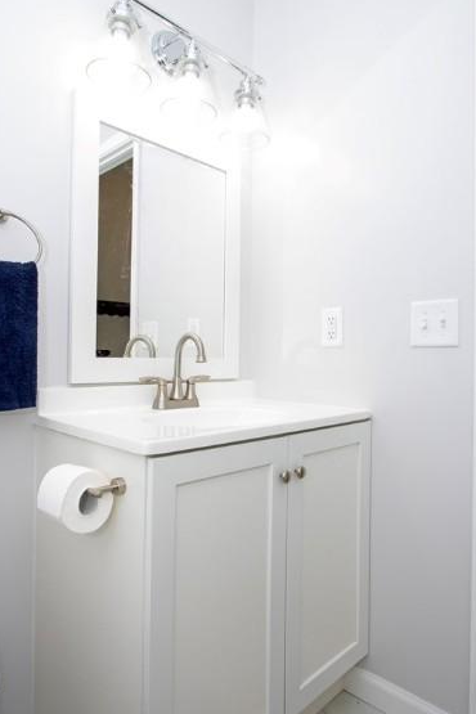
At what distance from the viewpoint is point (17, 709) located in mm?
1193

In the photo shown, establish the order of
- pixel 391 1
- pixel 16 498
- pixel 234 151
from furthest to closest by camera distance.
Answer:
pixel 234 151 → pixel 391 1 → pixel 16 498

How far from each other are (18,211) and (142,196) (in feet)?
1.29

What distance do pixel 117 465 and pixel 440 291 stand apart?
0.95 metres

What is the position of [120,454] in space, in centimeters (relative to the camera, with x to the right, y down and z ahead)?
(-23, 19, 91)

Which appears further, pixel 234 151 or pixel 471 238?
pixel 234 151

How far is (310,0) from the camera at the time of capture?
159 cm

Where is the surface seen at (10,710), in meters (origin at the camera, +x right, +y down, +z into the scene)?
(-0.56, 0.88, 1.18)

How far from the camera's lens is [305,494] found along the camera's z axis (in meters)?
1.20

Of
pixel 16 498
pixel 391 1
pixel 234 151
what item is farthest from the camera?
pixel 234 151

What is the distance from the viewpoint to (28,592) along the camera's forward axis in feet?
3.96

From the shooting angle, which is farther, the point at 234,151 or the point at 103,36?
the point at 234,151

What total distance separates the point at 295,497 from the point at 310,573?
0.72 ft

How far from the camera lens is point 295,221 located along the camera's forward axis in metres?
1.63

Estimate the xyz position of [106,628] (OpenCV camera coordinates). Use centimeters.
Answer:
(-26, 53, 94)

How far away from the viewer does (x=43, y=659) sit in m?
1.17

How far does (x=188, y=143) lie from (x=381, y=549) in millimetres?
1408

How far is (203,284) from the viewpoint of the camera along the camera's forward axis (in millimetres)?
1645

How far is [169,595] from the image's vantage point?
0.88 m

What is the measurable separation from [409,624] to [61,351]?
48.1 inches

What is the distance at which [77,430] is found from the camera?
1.02 metres

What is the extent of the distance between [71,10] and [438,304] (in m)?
1.27

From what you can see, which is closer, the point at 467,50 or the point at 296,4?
the point at 467,50
